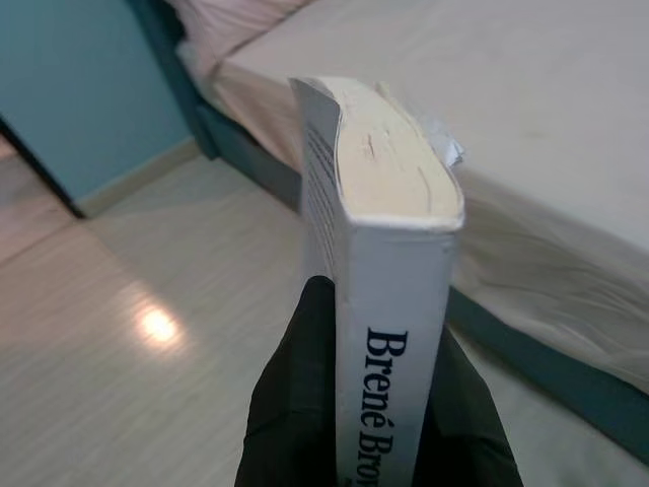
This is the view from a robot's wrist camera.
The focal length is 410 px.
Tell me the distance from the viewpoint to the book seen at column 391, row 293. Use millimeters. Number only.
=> 56
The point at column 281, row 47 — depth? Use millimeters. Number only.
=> 912
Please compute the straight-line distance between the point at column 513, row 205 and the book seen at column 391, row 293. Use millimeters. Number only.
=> 561
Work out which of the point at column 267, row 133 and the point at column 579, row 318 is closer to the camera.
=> point at column 579, row 318
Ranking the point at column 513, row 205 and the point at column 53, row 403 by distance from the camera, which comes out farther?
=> point at column 53, row 403
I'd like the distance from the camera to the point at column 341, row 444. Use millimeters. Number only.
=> 65
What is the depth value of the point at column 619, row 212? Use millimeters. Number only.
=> 491
